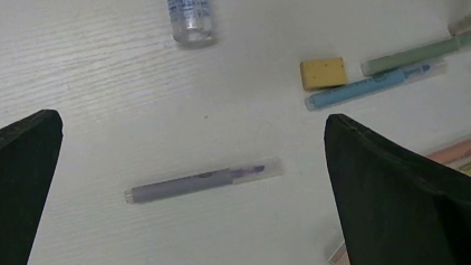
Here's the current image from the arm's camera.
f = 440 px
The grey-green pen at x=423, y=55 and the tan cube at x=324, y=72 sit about nine centimetres from each other.
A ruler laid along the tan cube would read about three centimetres.
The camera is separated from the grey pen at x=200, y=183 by thirty-three centimetres.
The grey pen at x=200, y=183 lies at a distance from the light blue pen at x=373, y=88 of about fifteen centimetres.
